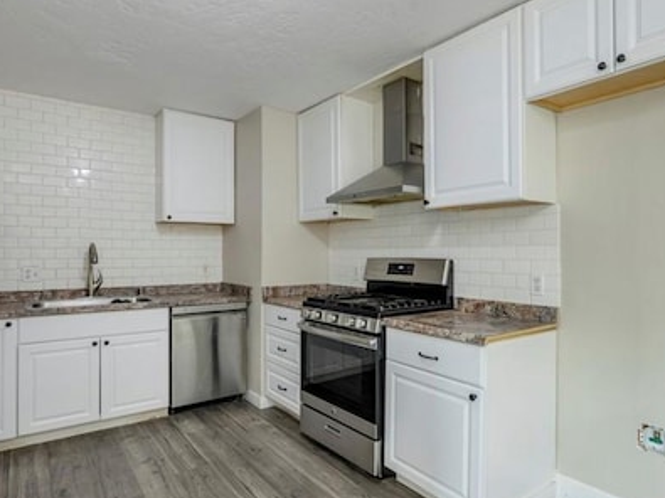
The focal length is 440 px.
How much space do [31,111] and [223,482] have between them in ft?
9.84

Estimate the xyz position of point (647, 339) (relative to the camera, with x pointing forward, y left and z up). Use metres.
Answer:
(1.96, -1.42, -0.41)

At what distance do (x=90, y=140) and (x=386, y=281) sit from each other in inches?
104

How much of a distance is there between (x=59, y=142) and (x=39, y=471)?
7.69 ft

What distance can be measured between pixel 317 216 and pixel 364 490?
1.98m

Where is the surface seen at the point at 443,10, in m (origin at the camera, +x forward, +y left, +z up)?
(2.16, -0.55, 1.17)

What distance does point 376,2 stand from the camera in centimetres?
210

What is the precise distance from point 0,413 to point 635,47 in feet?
12.7

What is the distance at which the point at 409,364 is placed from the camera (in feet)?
7.46

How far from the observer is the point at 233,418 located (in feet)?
11.1

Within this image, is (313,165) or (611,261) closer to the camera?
(611,261)

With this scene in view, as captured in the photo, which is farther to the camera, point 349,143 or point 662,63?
point 349,143

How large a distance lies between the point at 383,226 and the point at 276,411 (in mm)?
1695

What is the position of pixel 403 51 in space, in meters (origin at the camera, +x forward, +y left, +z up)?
(2.62, -0.42, 1.18)

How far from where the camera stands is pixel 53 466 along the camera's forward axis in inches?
104

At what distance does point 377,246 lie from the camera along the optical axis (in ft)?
11.3

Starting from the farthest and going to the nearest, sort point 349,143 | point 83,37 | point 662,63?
point 349,143
point 83,37
point 662,63

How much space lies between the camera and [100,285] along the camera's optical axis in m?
3.56

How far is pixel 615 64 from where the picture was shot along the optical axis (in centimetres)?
177

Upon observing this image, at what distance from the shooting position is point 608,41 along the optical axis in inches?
70.3

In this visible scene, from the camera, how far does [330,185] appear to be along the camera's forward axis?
3.39 metres

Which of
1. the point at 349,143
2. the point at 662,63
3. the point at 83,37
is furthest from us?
the point at 349,143
